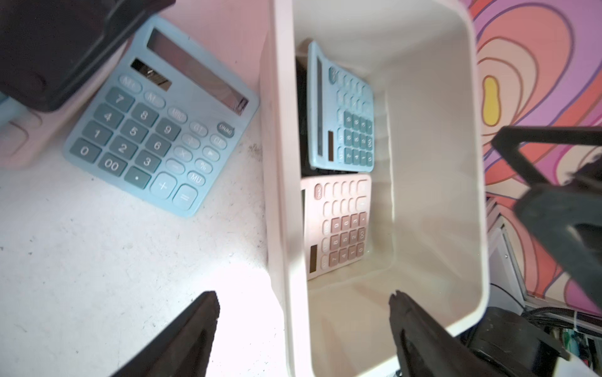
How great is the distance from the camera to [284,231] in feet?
0.44

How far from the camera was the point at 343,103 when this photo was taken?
0.27m

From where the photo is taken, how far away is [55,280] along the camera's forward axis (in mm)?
183

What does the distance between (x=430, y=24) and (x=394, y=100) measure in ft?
0.30

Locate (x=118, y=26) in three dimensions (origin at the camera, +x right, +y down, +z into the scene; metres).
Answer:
(-0.139, -0.113, 0.160)

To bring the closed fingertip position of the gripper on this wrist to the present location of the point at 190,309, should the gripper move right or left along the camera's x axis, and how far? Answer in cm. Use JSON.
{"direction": "left", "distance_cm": 4.3}

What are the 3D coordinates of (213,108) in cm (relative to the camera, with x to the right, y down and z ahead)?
(-9.0, -7.3, 21.4)

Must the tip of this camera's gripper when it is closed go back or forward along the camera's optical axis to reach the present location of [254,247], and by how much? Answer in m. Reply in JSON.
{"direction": "forward", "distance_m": 0.162}

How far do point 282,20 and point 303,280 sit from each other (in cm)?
15.6

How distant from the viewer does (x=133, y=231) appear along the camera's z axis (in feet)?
0.68

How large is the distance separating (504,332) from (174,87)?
473 millimetres

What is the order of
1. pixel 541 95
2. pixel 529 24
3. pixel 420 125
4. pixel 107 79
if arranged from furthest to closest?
1. pixel 541 95
2. pixel 529 24
3. pixel 420 125
4. pixel 107 79

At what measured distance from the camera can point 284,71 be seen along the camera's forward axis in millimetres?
136

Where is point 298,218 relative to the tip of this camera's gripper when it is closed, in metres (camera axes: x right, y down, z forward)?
(-0.002, -0.030, 0.042)

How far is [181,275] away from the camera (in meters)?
0.22

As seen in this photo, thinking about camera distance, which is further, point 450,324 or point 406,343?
point 450,324

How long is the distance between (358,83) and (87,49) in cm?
27.6

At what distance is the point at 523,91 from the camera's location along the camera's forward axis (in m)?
0.38

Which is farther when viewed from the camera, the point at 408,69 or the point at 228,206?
the point at 408,69

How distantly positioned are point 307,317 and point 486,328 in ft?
0.97

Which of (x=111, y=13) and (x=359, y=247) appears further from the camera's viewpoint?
(x=359, y=247)

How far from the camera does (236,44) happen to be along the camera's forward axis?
0.25 meters

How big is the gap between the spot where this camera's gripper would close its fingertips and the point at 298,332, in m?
0.05

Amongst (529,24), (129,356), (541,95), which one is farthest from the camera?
(541,95)

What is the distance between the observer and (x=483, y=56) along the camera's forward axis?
40.0cm

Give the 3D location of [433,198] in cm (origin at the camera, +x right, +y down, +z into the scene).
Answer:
(16.7, 1.6, 26.7)

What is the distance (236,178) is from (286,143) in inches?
5.22
